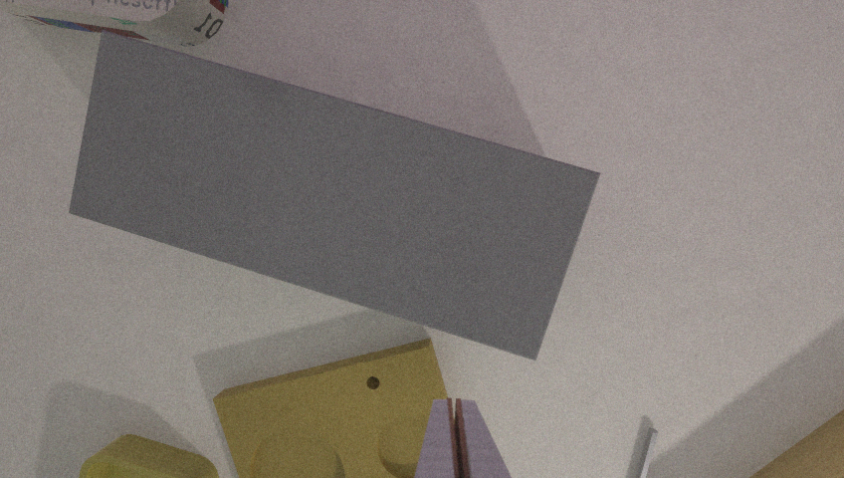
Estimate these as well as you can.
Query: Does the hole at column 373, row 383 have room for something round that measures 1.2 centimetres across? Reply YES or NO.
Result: NO
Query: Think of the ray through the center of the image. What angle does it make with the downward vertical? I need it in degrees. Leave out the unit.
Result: 8
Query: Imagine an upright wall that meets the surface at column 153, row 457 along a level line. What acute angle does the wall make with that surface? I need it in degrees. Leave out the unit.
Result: 0
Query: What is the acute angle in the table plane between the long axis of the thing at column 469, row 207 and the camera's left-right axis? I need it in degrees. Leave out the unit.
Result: 16
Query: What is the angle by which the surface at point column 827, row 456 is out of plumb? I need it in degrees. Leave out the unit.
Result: 0
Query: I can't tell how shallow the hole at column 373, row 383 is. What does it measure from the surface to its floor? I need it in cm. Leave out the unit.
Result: 1.0
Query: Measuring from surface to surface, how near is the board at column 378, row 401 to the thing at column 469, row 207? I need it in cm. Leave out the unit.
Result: 2.7
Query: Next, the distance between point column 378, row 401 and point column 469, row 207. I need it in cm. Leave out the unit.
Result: 12.4
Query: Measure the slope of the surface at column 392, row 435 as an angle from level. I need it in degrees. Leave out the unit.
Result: 0
